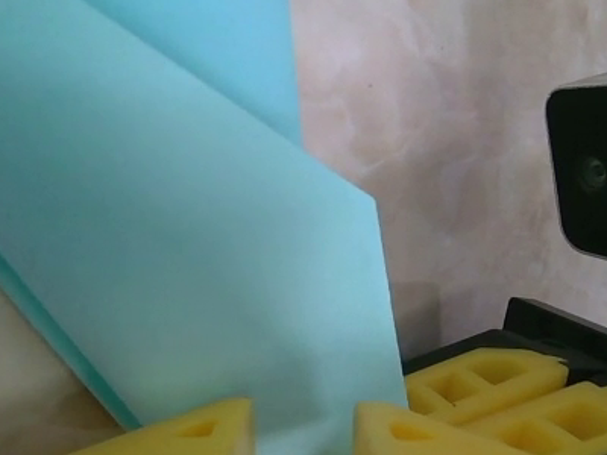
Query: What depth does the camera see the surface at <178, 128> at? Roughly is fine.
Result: The camera is 8 cm from the surface at <178, 128>.
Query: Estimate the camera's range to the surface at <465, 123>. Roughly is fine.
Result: Maybe 17 cm.
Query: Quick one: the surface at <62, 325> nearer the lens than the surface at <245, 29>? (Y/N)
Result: Y
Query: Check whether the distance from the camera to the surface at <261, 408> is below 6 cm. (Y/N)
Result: N
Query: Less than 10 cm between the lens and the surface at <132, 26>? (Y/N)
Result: Y
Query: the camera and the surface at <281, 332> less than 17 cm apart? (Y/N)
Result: Y
